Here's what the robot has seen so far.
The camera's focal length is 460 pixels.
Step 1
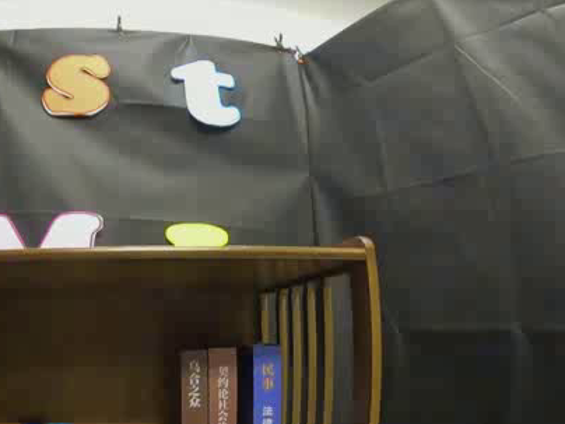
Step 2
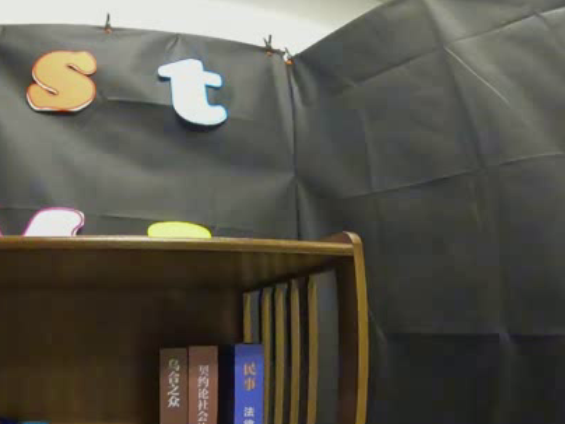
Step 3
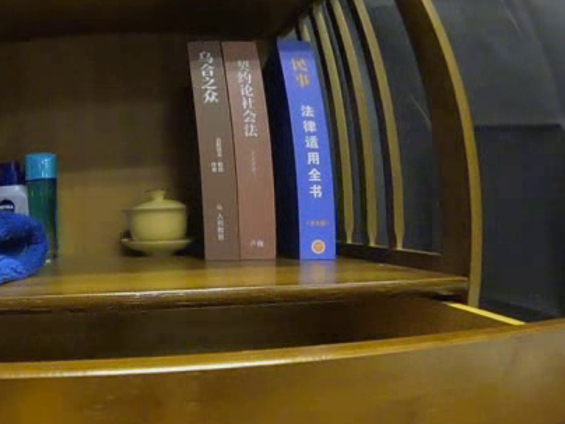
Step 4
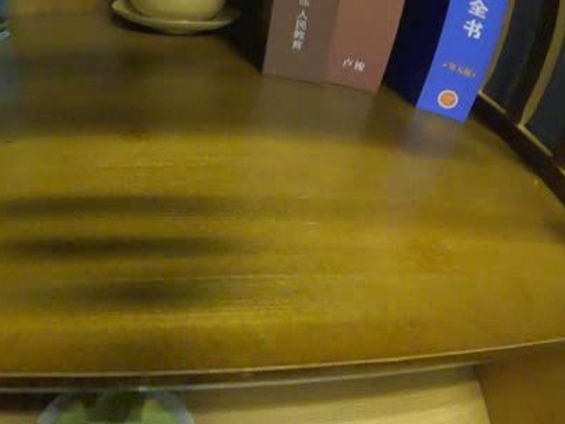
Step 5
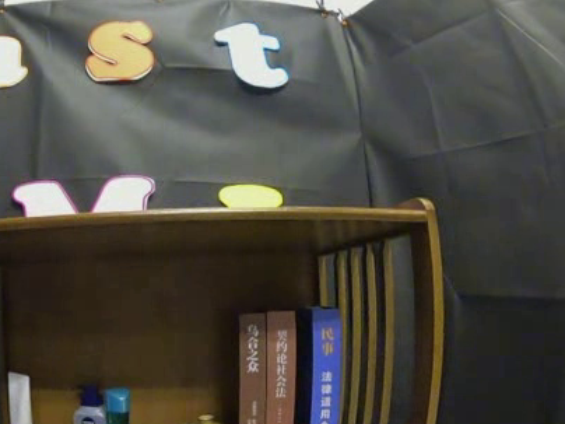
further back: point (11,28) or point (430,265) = point (11,28)
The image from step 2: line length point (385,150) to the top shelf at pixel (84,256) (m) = 1.025
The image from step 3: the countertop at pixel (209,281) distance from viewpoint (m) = 0.302
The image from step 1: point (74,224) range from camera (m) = 1.080
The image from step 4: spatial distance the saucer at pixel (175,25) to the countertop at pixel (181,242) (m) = 0.216
